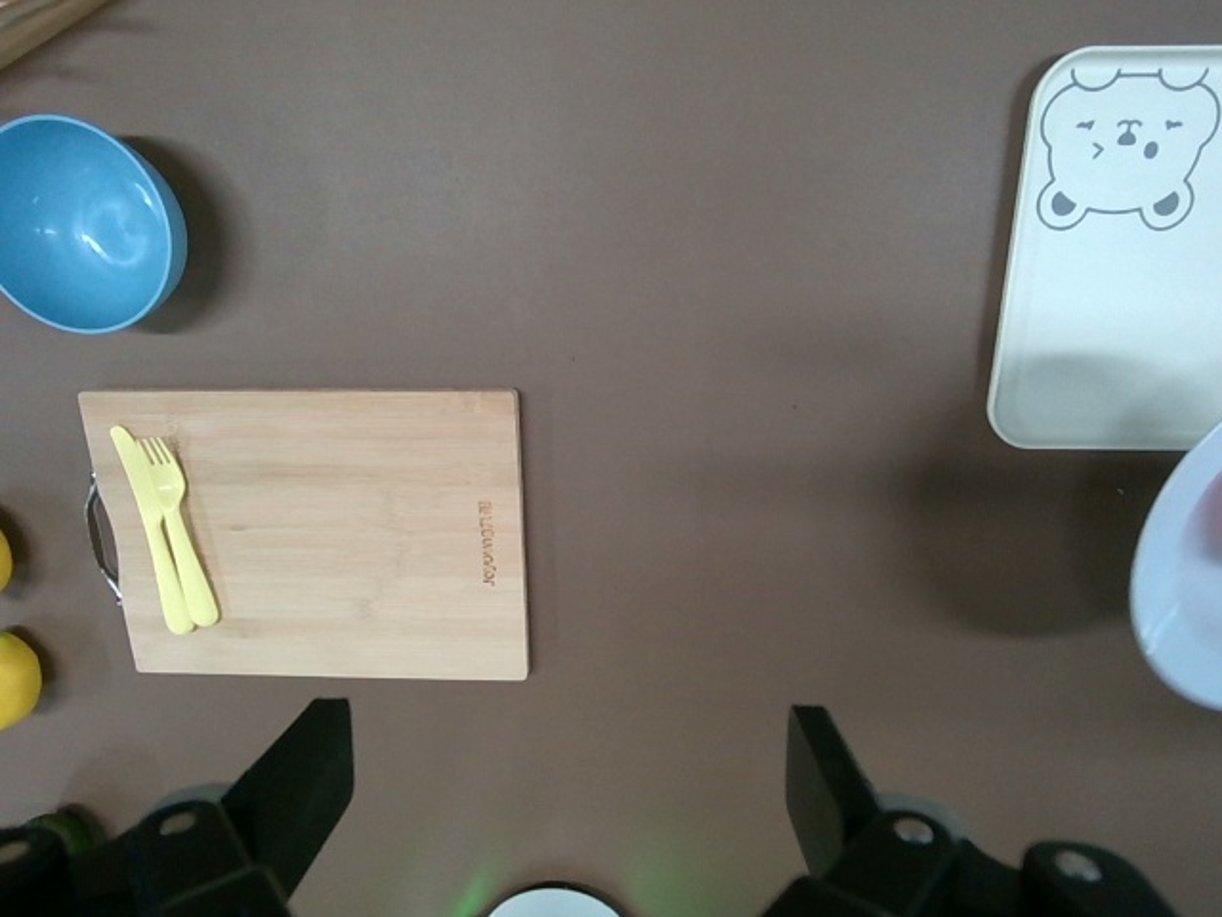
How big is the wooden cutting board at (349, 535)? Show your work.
Physical size ~ 32.3 cm
Edges: (115, 535), (522, 535)
Size in the image = 522 - 115 = 407 px
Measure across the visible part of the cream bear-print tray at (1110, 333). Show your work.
Physical size ~ 27.2 cm
Edges: (1105, 48), (1105, 447)
Size in the image = 447 - 48 = 399 px
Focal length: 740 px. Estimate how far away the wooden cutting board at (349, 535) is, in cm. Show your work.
Depth = focal length * physical size / size in the image = 740 * 32.3 / 407 = 58.7 cm
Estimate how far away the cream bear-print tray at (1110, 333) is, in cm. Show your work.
Depth = focal length * physical size / size in the image = 740 * 27.2 / 399 = 50.4 cm
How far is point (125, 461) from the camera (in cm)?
55.6
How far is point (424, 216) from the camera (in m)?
0.521
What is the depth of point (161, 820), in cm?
10.8
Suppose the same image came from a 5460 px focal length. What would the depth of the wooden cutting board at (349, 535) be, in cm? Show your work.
Depth = focal length * physical size / size in the image = 5460 * 32.3 / 407 = 433.3 cm
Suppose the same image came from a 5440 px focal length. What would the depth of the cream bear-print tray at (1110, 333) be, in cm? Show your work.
Depth = focal length * physical size / size in the image = 5440 * 27.2 / 399 = 370.8 cm
